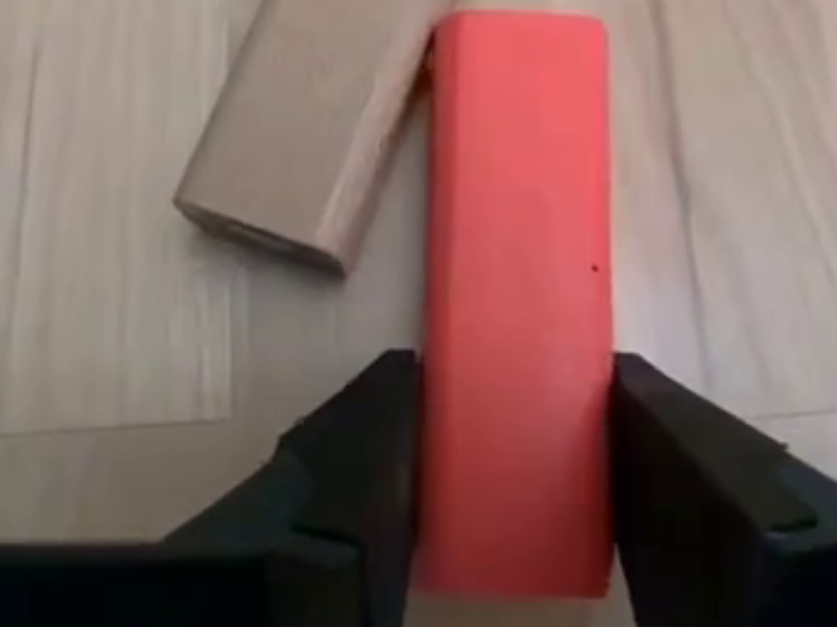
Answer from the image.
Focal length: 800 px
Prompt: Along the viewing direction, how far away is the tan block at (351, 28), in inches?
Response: 4.0 in

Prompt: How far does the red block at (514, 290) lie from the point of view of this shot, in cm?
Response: 9.7 cm

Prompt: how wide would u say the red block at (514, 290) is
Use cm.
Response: 2.2 cm

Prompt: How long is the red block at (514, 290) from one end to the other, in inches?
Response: 2.8 in

